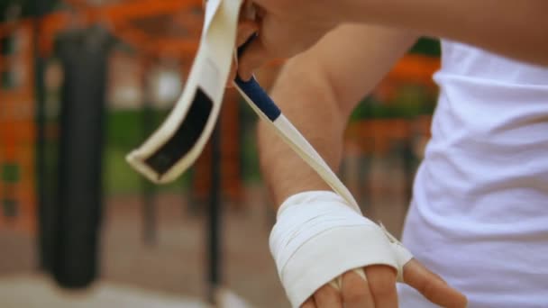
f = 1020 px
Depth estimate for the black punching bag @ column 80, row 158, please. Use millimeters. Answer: 4816 mm.
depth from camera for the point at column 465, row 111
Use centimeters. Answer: 264.2 cm.
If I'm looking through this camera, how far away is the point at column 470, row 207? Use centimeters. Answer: 262.2 cm.
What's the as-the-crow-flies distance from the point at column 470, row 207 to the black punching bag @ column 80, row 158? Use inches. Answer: 103.1 in.
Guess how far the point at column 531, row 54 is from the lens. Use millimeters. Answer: 2232 mm.
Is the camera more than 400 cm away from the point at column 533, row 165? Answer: No.
